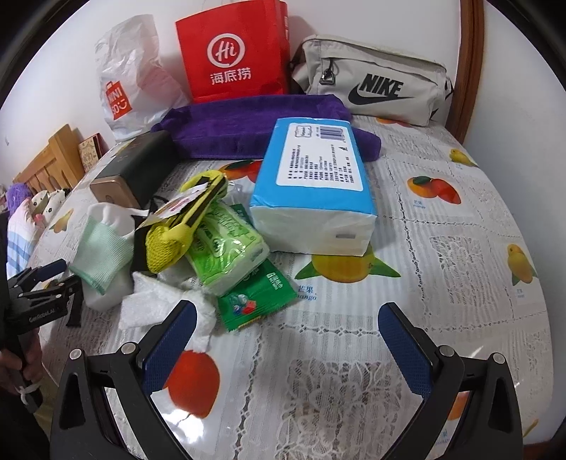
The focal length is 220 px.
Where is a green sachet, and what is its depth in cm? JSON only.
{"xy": [254, 297], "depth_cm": 15.4}
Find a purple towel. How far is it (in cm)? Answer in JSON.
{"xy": [247, 123], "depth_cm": 36.2}
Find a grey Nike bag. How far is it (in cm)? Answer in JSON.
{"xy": [375, 81], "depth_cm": 32.2}
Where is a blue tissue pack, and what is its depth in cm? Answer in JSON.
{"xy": [318, 176], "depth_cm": 15.6}
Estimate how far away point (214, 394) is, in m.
0.12
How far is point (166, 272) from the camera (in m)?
0.17
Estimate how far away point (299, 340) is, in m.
0.14
